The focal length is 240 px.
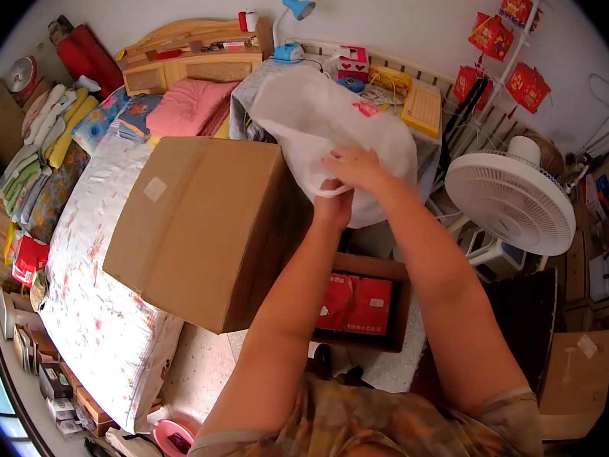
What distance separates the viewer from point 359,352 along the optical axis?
1.115 m

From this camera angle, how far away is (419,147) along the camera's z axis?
2.385 feet

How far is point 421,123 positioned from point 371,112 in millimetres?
345

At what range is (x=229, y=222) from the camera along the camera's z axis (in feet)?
1.621

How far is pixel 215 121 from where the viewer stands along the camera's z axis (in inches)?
41.72

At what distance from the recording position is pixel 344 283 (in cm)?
100.5

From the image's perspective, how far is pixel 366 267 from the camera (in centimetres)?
100.9

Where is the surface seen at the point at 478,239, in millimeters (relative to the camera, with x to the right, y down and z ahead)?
(979, 53, 1048)

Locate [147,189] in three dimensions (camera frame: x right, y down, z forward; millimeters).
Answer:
(-455, -118, 564)

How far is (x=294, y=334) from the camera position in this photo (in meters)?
0.265

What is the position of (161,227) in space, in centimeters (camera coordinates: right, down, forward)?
(-35.1, -0.5, 49.9)

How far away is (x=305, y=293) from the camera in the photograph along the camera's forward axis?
30.0 cm

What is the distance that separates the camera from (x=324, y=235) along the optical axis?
351 millimetres

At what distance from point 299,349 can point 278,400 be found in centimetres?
8.4
